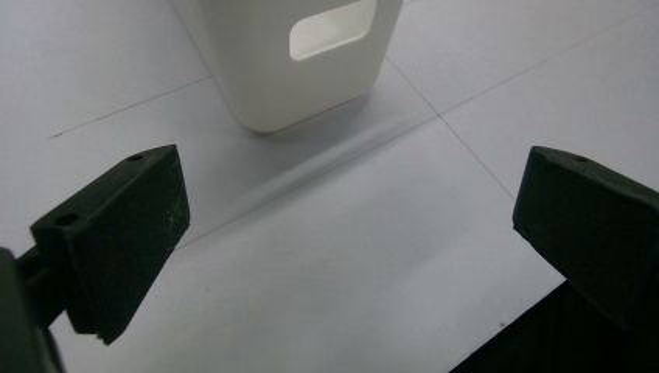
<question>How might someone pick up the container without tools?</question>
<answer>Slip your fingers through the opening in its side and lift it gently.</answer>
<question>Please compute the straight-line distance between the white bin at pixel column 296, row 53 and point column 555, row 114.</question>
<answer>170 millimetres</answer>
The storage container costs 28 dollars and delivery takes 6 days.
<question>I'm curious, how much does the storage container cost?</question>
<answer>28 dollars</answer>
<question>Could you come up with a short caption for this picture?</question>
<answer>Open gripper facing a white container</answer>
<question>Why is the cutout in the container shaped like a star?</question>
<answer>It's actually a rounded rectangle.</answer>
